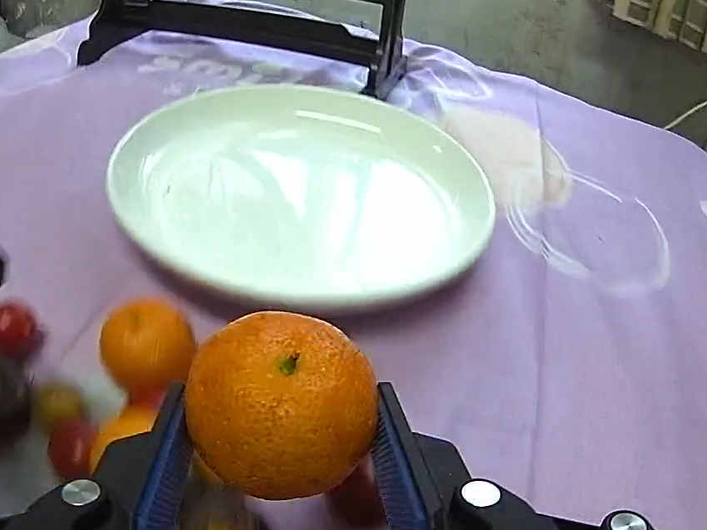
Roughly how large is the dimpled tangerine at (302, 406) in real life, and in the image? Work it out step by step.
Physical size ~ 4.0 cm
Edge pixels: (185, 406), (376, 406)
Size in the image = 376 - 185 = 191 px
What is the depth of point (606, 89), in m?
0.91
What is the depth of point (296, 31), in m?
0.51
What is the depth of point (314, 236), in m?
0.32
